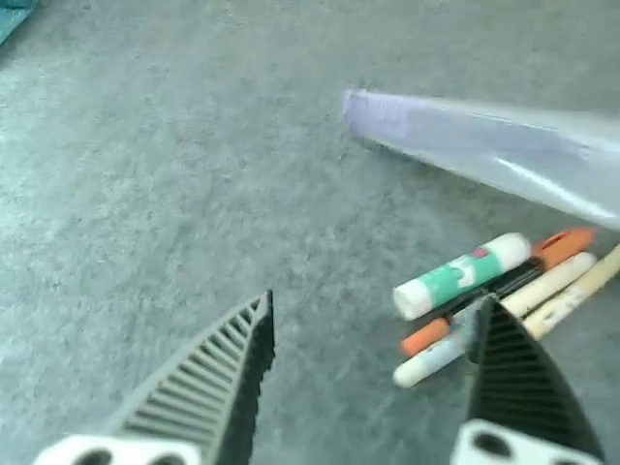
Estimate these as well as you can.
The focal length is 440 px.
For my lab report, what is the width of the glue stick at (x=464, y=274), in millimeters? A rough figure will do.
18
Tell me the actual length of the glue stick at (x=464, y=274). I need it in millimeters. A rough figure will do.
88
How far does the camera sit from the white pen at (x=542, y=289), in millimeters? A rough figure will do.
243
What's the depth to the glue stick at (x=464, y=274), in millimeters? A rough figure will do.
240
